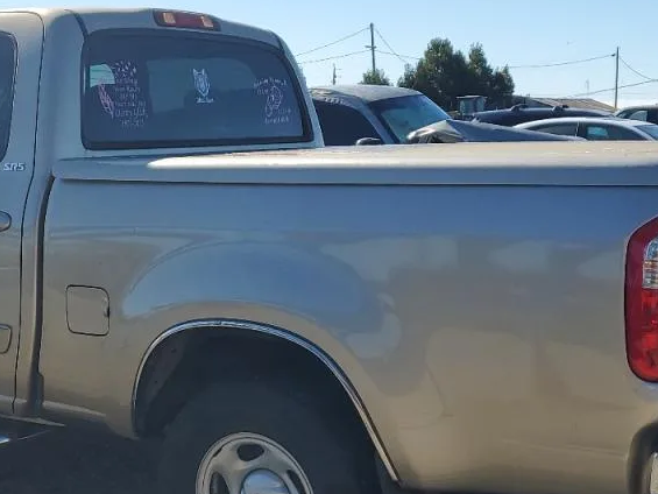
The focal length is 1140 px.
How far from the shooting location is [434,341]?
10.6 feet

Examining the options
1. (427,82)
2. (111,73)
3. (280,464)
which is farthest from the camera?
(427,82)

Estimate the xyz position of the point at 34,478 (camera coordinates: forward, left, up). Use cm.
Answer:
(521, 138, -109)

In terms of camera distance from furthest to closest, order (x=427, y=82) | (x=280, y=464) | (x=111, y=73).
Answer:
(x=427, y=82)
(x=111, y=73)
(x=280, y=464)

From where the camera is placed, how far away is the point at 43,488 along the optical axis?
5072 millimetres

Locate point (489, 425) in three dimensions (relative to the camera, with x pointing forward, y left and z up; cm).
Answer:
(321, -45, -50)

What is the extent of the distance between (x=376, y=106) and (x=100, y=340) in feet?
27.7

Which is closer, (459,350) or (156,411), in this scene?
(459,350)

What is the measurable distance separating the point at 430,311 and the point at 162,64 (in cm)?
205

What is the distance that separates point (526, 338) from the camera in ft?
10.2

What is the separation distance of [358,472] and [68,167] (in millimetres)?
1514

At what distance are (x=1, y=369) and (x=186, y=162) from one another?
3.65 ft

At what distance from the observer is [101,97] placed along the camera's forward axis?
14.4 ft

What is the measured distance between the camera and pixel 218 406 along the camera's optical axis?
3.68 meters

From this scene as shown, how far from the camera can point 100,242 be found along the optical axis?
3.86 metres

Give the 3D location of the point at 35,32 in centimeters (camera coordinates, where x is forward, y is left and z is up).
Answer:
(432, 111, 81)

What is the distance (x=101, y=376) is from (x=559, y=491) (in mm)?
1622

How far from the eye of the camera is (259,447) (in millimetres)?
3680

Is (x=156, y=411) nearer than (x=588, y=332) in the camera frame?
No

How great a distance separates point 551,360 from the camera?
3078 mm

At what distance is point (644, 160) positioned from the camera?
3.12 meters

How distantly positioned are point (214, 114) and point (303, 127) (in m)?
0.68

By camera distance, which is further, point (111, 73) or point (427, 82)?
point (427, 82)
